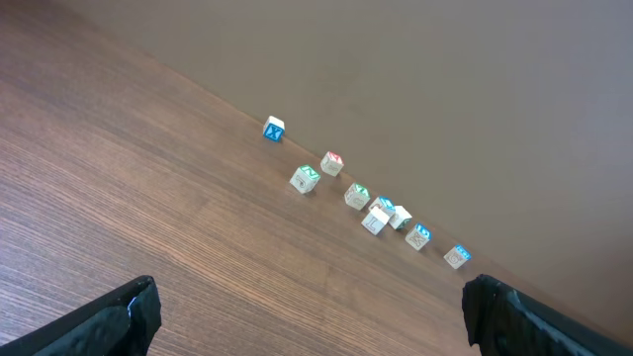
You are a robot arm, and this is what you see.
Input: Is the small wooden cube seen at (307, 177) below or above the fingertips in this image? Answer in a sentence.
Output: In the image, the small wooden cube seen at (307, 177) is above the fingertips.
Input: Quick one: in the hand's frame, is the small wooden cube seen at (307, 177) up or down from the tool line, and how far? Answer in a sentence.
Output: Go 13.8 centimetres down.
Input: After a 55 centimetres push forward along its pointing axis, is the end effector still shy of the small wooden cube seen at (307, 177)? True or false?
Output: False
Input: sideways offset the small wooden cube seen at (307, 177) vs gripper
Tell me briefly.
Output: Looks like 1.7 centimetres left.
